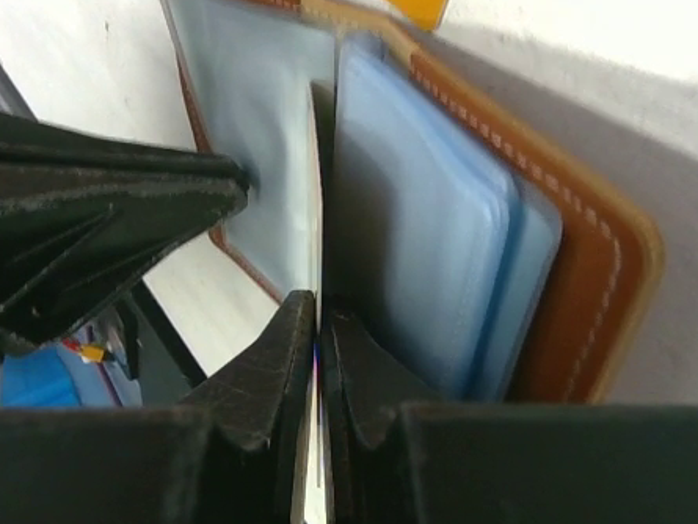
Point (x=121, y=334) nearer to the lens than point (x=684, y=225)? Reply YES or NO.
NO.
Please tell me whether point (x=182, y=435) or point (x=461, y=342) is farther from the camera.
Point (x=461, y=342) is the farther one.
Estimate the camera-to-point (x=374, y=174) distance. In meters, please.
Roughly 0.127 m.
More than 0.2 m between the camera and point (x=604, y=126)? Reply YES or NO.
NO.
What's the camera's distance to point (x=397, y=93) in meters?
The camera is 0.112 m from point (x=397, y=93).
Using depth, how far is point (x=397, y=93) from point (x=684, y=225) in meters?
Close to 0.052 m.
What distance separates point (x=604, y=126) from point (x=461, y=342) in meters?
About 0.043 m, straight-line.
